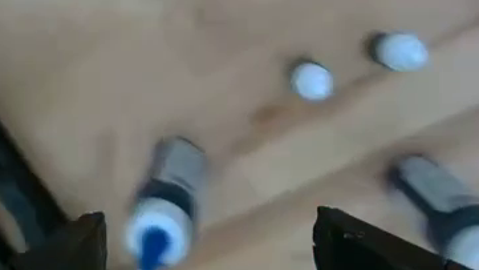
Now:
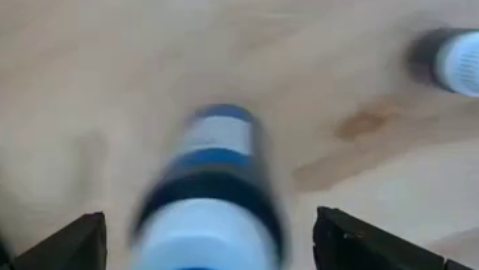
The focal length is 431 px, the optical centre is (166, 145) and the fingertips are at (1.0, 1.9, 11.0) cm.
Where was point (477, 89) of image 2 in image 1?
[311, 95]
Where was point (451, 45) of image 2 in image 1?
[295, 72]
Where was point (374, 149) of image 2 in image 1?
[270, 130]
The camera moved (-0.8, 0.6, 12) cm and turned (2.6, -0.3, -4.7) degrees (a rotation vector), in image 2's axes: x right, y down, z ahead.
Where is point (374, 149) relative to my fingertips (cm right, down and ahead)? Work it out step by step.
Same point in image 1: (270, 130)
Lens distortion: small
Without the rotation = (270, 130) rotated by (-2.6, 0.3, 4.7) degrees = (272, 158)
Parallax in x = 272 - 374 = -102 px
Pixels from centre = 272 - 166 = 106 px
Depth = (focal length * move right - pixels from centre * move ahead) / parallax = (431 * (-0.8) - 106 * 12) / (-102) = (-344.8 - 1272) / (-102) = -1616.8 / (-102) = 15.9 cm
Right of the camera = (x - centre x) * depth / focal length = (374 - 166) * 15.9 / 431 = 7.7 cm
Down from the camera = (y - centre y) * depth / focal length = (149 - 145) * 15.9 / 431 = 0.1 cm
Offset = (right, down, depth) - fingertips = (7.7, 0.1, 15.9) - (1.0, 1.9, 11.0) = (6.7, -1.8, 4.9) cm
Between the fingers? no
